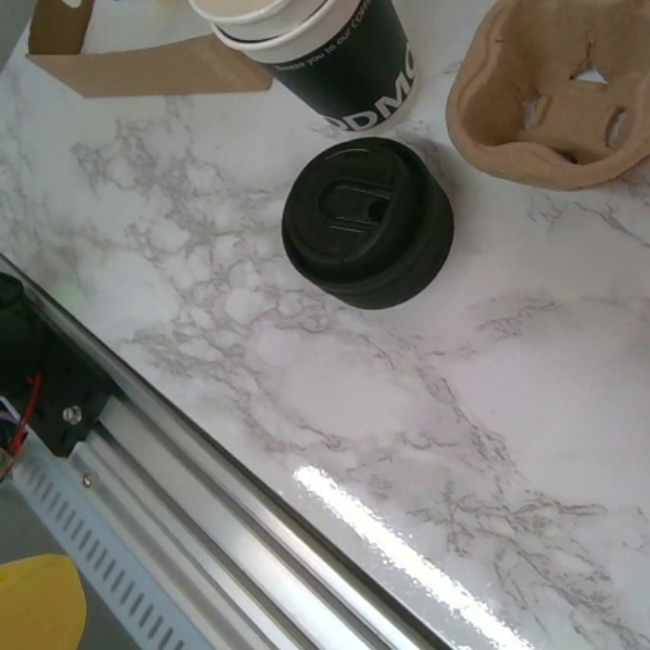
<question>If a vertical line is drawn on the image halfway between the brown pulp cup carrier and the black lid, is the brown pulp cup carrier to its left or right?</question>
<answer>Right.</answer>
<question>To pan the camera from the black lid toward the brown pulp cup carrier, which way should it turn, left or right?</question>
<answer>Right.</answer>
